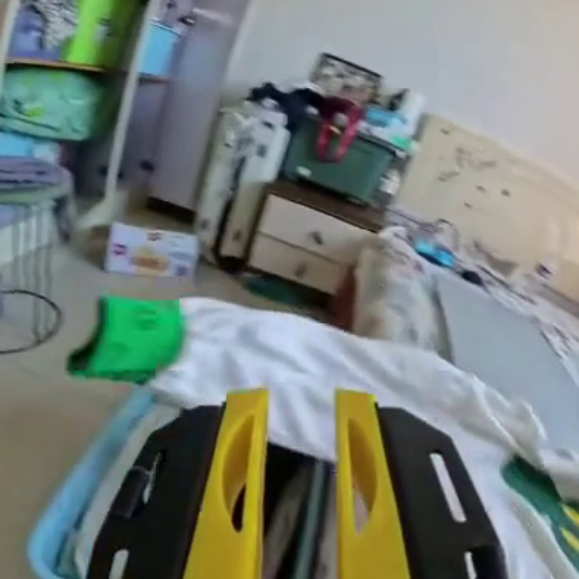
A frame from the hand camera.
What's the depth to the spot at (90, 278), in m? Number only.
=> 1.547
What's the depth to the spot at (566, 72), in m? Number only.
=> 1.694
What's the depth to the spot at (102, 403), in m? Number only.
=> 1.013
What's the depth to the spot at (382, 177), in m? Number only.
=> 1.833
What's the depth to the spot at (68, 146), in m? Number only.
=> 1.543
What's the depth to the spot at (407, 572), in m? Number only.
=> 0.060
